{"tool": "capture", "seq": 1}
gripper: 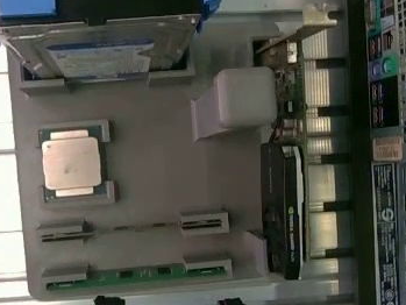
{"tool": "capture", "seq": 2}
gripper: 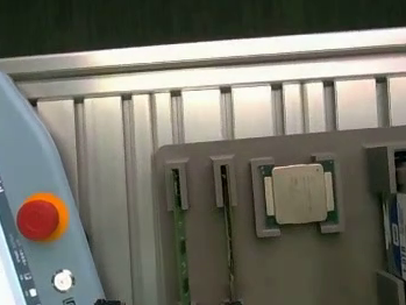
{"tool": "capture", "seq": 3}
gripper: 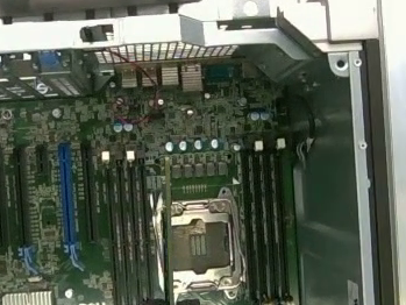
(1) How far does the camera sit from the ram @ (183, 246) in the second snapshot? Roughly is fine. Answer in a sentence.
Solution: That's 347 millimetres.
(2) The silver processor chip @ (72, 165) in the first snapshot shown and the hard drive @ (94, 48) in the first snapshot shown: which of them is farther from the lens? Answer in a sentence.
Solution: I think the silver processor chip.
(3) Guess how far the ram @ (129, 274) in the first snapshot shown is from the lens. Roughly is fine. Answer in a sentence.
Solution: It's roughly 349 millimetres from the lens.
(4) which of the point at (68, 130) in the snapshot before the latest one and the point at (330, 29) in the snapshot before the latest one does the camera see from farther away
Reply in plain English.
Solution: Looks like the point at (330, 29) in the snapshot before the latest one.
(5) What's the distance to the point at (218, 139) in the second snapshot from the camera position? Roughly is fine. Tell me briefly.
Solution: Depth: 368 millimetres.
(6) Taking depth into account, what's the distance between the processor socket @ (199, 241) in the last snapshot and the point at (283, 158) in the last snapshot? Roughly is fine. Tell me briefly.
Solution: Best guess: 109 millimetres.
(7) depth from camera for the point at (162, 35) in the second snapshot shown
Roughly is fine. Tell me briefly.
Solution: Approximately 1225 millimetres.
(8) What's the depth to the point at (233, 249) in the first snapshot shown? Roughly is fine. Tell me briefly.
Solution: About 371 millimetres from the camera.
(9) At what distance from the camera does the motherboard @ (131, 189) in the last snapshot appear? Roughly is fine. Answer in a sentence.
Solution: It's 414 millimetres away.
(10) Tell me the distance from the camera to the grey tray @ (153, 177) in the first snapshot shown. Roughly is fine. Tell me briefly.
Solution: Estimated at 363 millimetres.
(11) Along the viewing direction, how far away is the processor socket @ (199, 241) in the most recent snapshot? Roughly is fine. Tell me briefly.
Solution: 422 millimetres or so.
